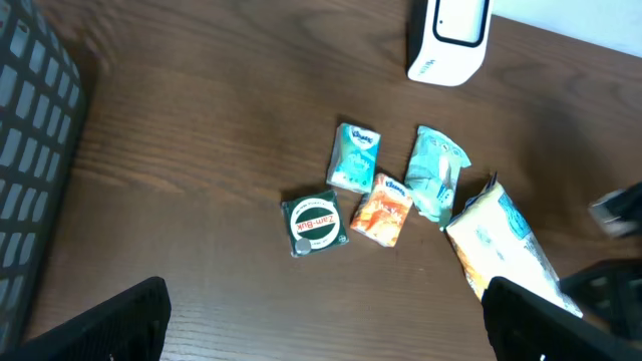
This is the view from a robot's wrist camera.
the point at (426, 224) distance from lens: 41.9 centimeters
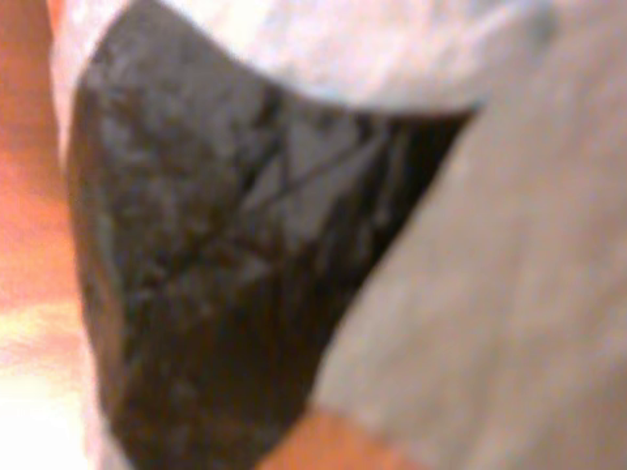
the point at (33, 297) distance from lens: 18.3 centimeters
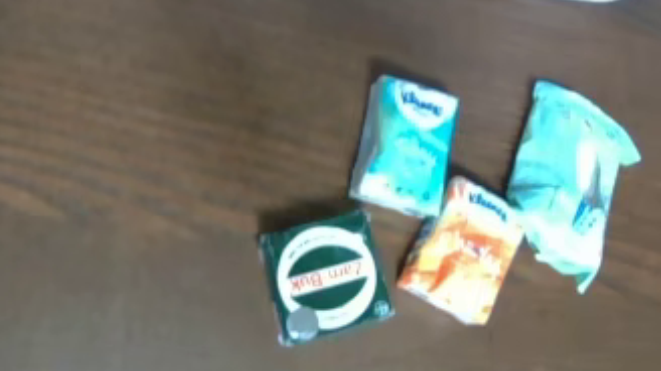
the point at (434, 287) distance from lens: 37.1 centimeters
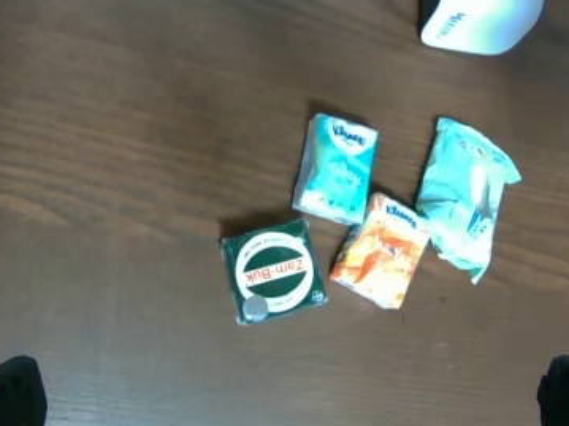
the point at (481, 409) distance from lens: 40.3 centimeters
